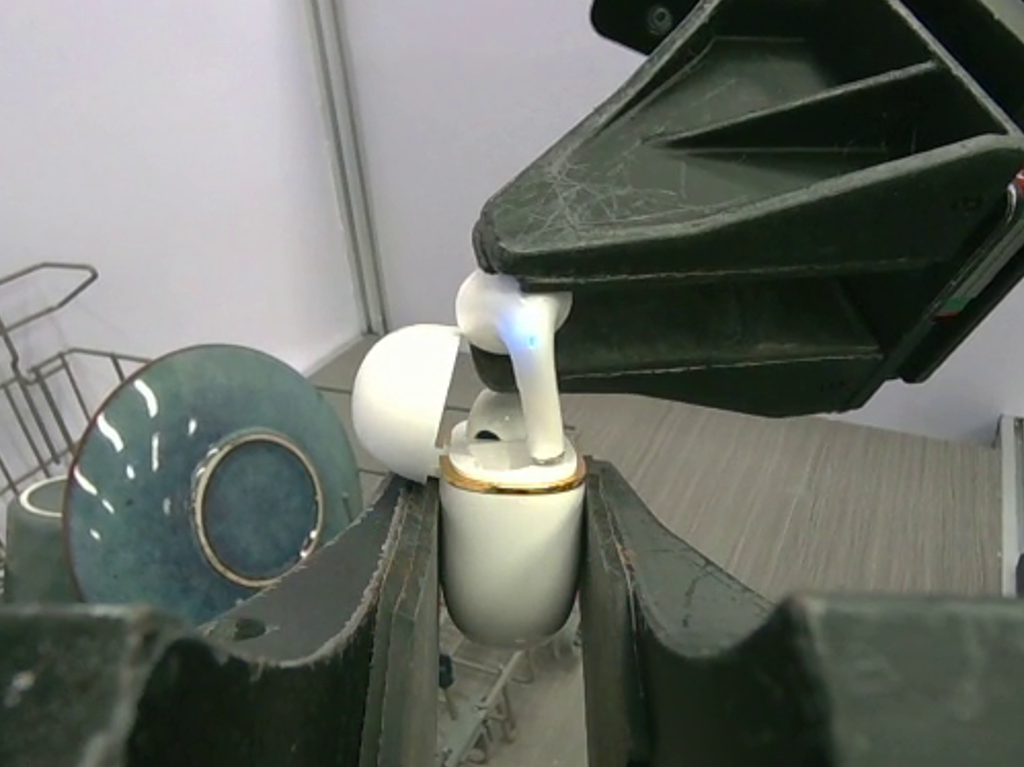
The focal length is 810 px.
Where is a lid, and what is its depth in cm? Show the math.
Location: (403, 376)
Edges: (353, 389), (444, 405)
Size in the image = √((444 − 353)² + (405 − 389)²) = 92 px
Real size ≈ 1.4 cm
Distance = focal length × real size / size in the image = 810 × 1.4 / 92 = 12.3 cm
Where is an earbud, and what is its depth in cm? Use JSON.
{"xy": [514, 323], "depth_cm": 11.1}
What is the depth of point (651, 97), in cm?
12.9
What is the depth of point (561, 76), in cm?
80.1
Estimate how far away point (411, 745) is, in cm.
8.6
